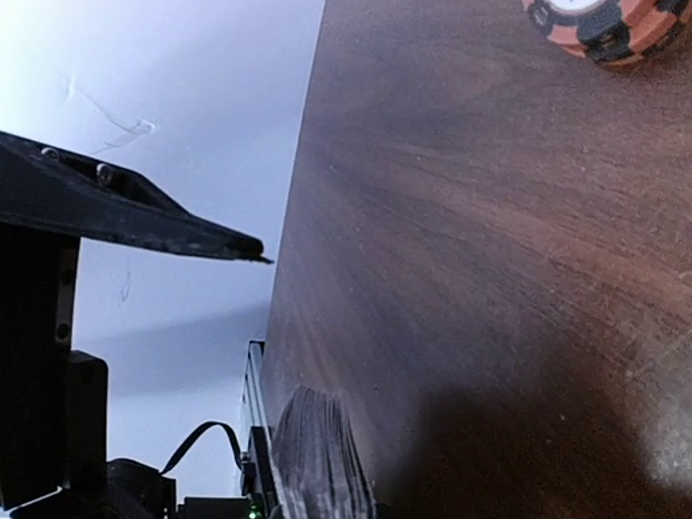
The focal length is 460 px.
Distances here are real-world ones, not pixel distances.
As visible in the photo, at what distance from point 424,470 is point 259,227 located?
0.33 meters

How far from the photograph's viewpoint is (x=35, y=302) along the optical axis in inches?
4.57

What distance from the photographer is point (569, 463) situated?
0.242 ft

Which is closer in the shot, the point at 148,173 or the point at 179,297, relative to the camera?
the point at 148,173

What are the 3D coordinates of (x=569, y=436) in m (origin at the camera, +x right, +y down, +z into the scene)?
(0.043, 0.033, 0.075)

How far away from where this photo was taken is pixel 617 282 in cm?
7.0

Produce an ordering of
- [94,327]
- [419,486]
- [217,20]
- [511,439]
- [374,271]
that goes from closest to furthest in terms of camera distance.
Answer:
[511,439], [419,486], [374,271], [217,20], [94,327]

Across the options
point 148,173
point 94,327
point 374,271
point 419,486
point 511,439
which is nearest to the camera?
point 511,439

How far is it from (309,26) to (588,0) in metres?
0.33

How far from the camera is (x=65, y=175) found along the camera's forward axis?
3.58 inches

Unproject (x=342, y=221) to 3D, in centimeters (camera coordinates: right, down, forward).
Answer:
(-0.2, -1.8, 22.2)

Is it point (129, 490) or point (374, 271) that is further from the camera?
point (129, 490)

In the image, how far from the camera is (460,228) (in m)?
0.12

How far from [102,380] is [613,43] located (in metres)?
0.18

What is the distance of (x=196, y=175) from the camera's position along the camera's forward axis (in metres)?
0.40

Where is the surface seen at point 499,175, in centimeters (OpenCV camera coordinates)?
(3.8, -2.1, 10.7)

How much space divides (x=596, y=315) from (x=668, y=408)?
23 mm

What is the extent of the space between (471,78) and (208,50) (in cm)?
30.4

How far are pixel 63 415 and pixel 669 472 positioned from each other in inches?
6.51

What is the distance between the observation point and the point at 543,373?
0.280 feet

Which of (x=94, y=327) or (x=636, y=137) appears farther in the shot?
(x=94, y=327)

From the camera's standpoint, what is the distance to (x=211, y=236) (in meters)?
0.10

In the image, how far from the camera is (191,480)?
1.709ft
